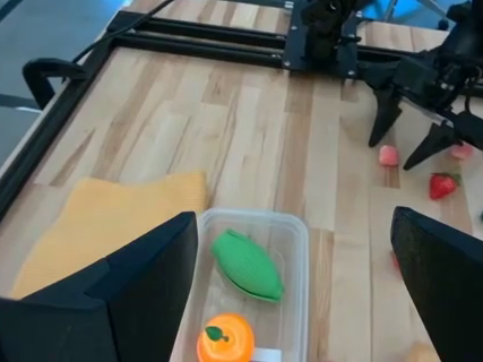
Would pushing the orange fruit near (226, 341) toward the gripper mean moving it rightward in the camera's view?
yes

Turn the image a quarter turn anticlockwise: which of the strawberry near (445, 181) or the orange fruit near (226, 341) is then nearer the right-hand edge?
the orange fruit

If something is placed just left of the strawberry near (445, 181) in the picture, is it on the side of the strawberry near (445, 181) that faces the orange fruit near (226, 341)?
yes

